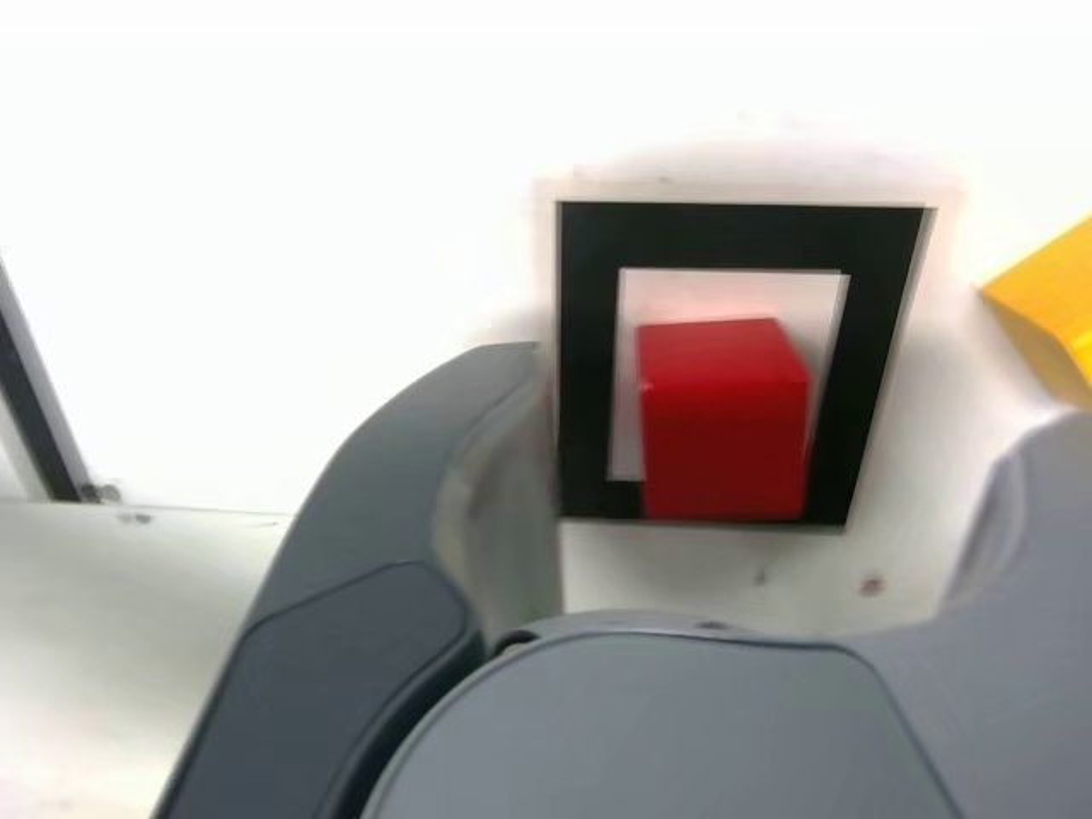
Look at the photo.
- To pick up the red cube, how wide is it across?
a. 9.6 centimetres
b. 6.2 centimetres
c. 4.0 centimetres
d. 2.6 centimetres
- c
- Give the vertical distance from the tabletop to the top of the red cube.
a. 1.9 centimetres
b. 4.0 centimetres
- b
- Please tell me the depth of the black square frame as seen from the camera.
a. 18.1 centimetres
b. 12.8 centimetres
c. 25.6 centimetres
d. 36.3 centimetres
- a
